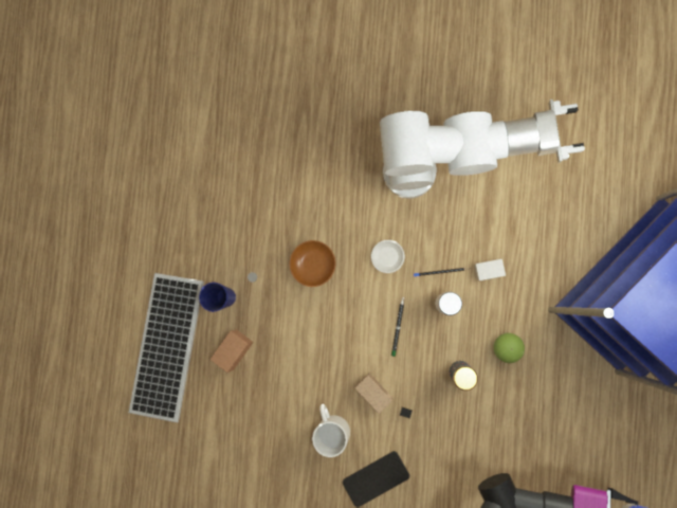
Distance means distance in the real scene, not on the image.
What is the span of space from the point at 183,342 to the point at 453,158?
805mm

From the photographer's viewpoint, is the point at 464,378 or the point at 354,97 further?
the point at 354,97

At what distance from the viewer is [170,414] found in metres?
1.49

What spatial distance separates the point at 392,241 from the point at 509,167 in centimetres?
33.7

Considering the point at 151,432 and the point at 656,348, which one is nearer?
the point at 656,348

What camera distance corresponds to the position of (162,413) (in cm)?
148.7

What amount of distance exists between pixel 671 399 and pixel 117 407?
1.34 meters

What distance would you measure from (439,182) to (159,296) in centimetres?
76.3

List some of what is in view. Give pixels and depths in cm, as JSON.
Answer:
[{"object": "box", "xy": [232, 350], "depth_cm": 143.8}, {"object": "marker", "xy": [398, 328], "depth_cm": 144.3}, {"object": "can", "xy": [449, 303], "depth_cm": 131.3}, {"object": "bowl", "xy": [387, 256], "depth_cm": 146.7}]

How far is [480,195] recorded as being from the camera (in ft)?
4.78

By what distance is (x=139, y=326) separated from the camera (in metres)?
1.53

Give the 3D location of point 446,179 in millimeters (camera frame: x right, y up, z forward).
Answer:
(268, 184, 1470)

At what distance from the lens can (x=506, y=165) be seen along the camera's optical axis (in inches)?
57.31

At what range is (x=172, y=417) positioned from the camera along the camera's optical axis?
1.48 m

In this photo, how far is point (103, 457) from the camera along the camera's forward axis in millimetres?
1513

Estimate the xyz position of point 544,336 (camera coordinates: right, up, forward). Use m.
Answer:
(0.489, -0.195, 1.414)

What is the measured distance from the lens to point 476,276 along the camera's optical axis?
1.44 metres

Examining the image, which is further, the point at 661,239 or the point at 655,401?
the point at 655,401
